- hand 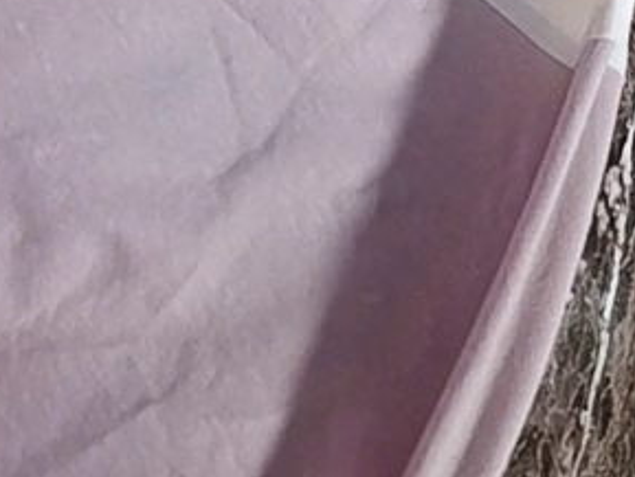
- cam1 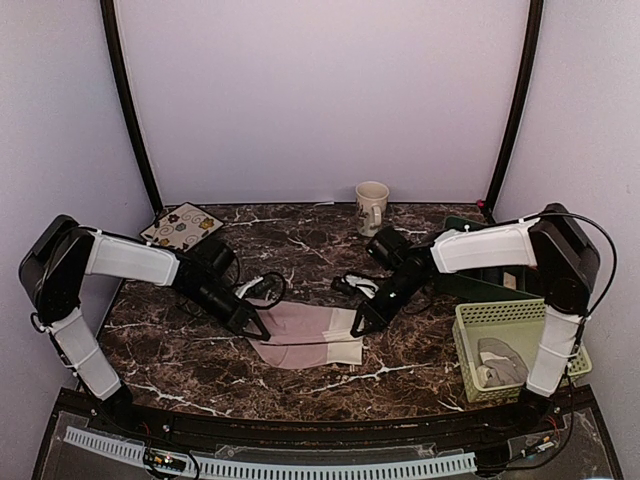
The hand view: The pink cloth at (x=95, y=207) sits 11.0 cm from the camera.
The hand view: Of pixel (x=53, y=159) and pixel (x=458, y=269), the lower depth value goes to pixel (x=53, y=159).
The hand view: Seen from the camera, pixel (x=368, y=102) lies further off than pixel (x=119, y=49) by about 3.0 cm.
